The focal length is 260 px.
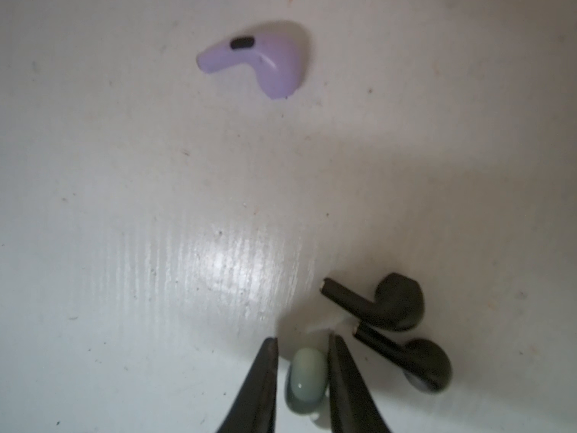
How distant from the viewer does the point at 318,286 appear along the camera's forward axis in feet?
0.309

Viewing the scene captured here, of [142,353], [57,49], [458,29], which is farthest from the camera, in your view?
[142,353]

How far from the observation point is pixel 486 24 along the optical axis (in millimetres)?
66

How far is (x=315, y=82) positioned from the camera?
0.253 ft

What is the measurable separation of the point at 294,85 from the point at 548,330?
110 mm

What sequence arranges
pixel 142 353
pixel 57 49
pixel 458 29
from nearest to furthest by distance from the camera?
pixel 458 29 < pixel 57 49 < pixel 142 353

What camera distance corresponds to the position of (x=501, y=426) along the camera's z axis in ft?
0.302

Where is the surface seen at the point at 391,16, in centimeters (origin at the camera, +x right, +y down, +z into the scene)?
(2.9, -5.4, 7.0)

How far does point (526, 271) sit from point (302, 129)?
0.273 ft

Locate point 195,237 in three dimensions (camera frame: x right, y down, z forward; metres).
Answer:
(-0.034, 0.007, 0.098)

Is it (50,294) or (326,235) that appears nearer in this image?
(326,235)

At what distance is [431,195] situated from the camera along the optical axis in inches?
3.11

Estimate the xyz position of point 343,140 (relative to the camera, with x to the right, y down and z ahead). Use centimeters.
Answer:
(1.8, -2.3, 8.0)

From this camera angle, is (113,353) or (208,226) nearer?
(208,226)

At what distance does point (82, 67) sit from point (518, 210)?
0.490ft

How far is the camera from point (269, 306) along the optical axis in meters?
0.100

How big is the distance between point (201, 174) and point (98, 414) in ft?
0.401

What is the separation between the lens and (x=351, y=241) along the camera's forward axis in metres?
0.088

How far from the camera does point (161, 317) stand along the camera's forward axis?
4.32 inches

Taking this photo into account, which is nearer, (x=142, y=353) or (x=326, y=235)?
(x=326, y=235)

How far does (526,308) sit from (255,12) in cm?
12.3

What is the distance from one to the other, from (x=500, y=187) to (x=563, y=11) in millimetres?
46

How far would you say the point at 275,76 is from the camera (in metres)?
0.071
